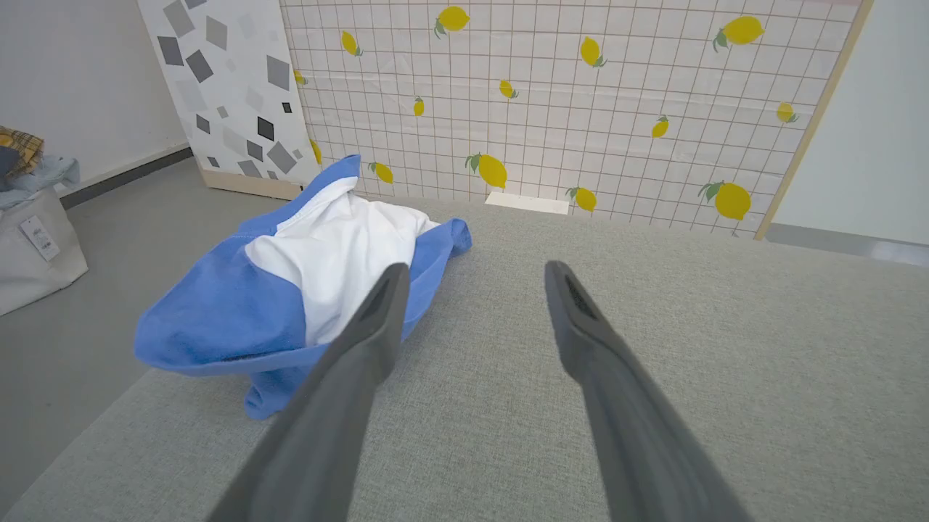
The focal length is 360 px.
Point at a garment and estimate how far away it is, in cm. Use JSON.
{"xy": [256, 310], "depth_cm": 23.0}
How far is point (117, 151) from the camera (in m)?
1.408
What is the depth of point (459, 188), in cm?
106.3
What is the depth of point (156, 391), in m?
0.257
